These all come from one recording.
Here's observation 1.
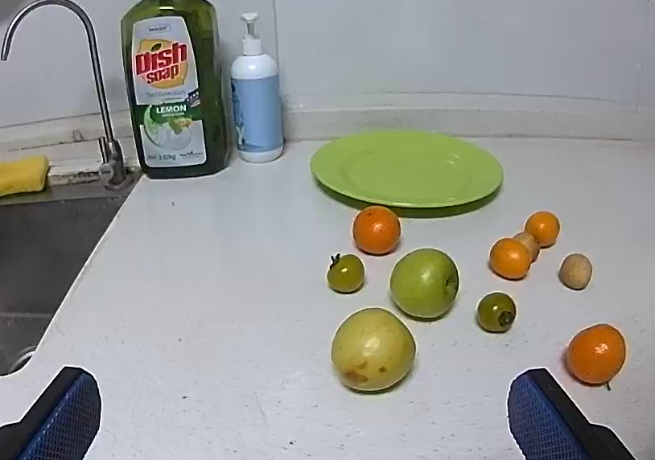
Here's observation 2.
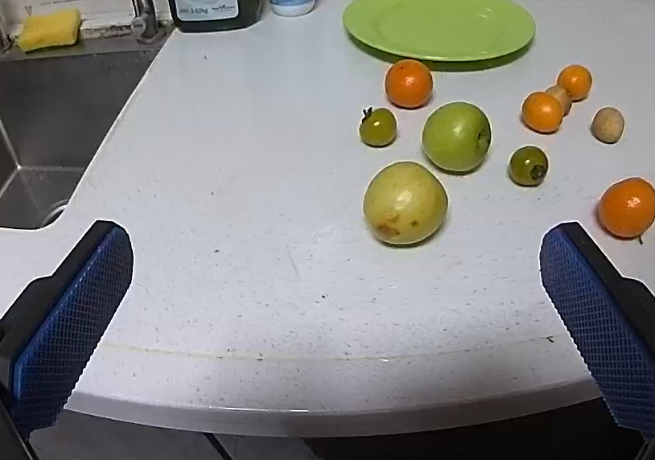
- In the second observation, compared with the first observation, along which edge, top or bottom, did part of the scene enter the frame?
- Bottom.
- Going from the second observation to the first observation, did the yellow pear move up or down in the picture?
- Down.
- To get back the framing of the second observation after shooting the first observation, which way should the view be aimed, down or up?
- Down.
